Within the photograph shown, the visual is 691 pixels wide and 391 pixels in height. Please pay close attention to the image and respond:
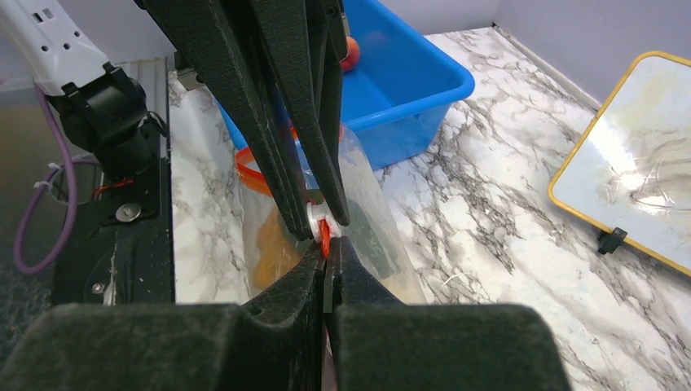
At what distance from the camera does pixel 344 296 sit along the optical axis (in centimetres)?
8.2

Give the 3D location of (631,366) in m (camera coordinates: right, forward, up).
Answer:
(0.289, 0.355, -0.172)

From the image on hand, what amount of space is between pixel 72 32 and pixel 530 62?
2.473 ft

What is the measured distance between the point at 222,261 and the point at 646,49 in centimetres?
70.5

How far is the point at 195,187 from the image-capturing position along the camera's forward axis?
48.4 centimetres

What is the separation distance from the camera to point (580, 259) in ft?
1.42

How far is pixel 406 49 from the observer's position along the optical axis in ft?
1.74

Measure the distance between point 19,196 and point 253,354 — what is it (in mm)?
596

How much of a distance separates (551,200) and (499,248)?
121mm

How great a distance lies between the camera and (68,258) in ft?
1.34

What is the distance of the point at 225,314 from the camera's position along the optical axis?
33mm

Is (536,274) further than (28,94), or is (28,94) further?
(28,94)

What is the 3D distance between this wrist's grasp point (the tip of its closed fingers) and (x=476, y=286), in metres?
0.31

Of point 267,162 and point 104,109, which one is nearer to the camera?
point 267,162

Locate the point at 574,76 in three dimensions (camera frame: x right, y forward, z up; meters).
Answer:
(0.442, 0.680, 0.236)

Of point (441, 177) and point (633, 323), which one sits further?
point (441, 177)

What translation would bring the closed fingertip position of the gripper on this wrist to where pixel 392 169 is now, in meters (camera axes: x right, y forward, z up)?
(0.071, 0.366, 0.060)

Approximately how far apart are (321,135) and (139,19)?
693 millimetres

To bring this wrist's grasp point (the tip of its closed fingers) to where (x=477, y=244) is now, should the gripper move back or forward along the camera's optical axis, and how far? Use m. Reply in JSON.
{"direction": "forward", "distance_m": 0.291}

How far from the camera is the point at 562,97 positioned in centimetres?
64.4

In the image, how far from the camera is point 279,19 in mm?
101

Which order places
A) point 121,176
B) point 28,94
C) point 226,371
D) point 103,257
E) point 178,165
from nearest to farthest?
1. point 226,371
2. point 103,257
3. point 121,176
4. point 178,165
5. point 28,94

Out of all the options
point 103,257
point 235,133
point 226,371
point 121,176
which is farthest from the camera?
point 121,176

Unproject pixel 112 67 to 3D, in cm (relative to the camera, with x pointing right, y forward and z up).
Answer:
(-26.4, 39.0, 14.6)

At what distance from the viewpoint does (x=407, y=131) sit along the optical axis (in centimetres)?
45.3

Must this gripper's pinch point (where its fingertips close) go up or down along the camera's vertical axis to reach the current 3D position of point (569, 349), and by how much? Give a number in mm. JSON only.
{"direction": "down", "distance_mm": 140}

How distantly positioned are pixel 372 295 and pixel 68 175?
420mm
